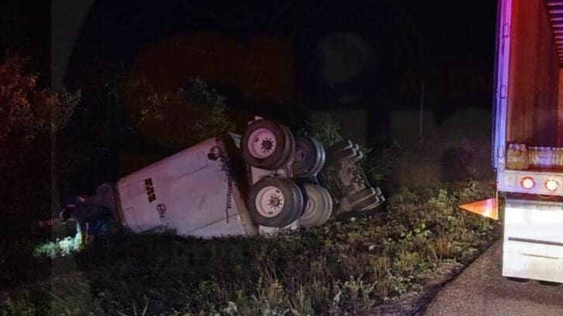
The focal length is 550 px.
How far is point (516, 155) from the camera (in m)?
5.32
